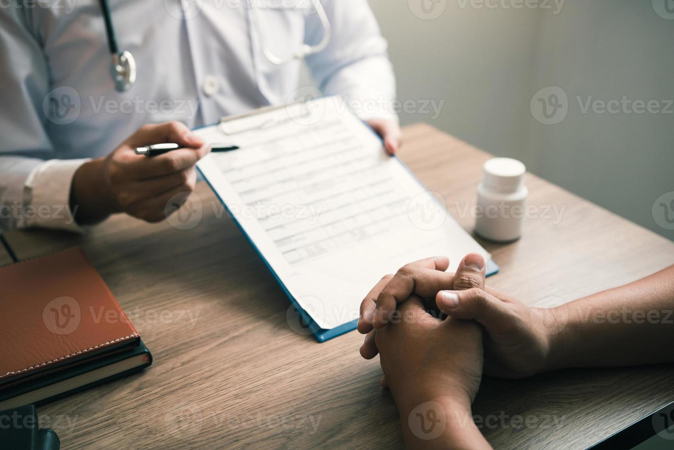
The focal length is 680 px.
Between pixel (x=322, y=111) and the black pen at pixel (x=172, y=146), the one that lies farther from the camera is pixel (x=322, y=111).
Comparing the blue clipboard at pixel (x=302, y=313) and the clipboard clip, the smaller distance from the camera belongs to the blue clipboard.
From the lens, the clipboard at pixel (x=272, y=123) is about 0.912 m away.
